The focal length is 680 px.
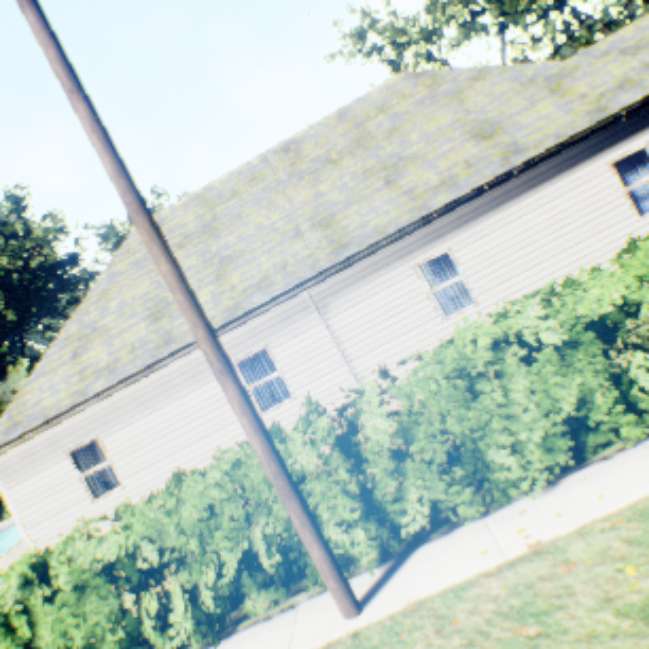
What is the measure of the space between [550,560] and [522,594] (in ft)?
1.49

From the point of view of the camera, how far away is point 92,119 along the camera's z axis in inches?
254

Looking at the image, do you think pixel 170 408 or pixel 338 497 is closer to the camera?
pixel 338 497

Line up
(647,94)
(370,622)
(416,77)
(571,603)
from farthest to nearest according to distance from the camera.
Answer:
(416,77) → (647,94) → (370,622) → (571,603)

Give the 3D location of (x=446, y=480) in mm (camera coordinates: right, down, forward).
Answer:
(1245, 1608, 7294)

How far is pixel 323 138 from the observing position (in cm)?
2048

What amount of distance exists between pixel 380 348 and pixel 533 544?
34.3 ft

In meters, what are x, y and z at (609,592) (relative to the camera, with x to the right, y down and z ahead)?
(2.03, 1.91, 5.15)

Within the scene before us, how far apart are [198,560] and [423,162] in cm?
1265

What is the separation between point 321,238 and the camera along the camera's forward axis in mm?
17212

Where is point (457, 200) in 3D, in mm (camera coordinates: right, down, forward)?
(3061, -2961, 16096)

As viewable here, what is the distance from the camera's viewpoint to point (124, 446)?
17251mm

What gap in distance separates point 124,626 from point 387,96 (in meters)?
16.9

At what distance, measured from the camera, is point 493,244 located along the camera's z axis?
53.6 ft

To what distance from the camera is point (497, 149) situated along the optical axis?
16586 millimetres

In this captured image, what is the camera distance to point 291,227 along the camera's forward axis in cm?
1807

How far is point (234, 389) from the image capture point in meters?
6.58

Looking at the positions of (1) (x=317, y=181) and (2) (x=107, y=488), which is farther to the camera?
(1) (x=317, y=181)

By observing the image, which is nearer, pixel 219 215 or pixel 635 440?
pixel 635 440

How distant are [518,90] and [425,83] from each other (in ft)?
10.6

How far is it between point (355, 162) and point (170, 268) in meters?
13.2

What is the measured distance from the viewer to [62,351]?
18.9 metres

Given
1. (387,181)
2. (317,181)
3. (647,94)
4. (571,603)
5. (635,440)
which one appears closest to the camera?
(571,603)
